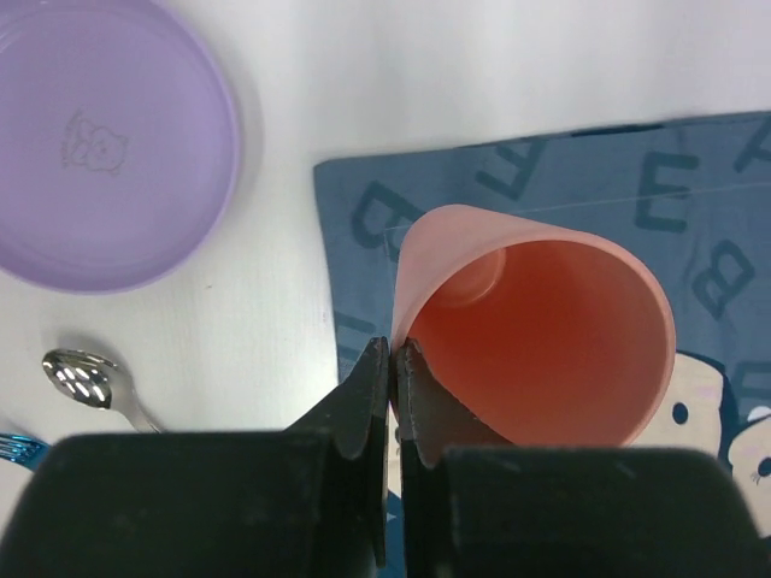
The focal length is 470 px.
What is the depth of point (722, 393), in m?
0.391
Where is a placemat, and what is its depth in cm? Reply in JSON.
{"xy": [678, 192], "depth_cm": 35.9}
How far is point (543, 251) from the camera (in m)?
0.199
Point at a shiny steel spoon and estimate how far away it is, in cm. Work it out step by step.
Position in the image: (87, 378)
Endpoints: (95, 407), (115, 365)
Apparent size = √((115 − 95)² + (407 − 365)²) = 47 px
Real size ≈ 3.3 cm
Distance = focal length × real size / apparent size = 470 × 3.3 / 47 = 33.0 cm
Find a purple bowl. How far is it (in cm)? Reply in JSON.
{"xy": [122, 135], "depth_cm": 31.8}
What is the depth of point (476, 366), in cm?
20.2
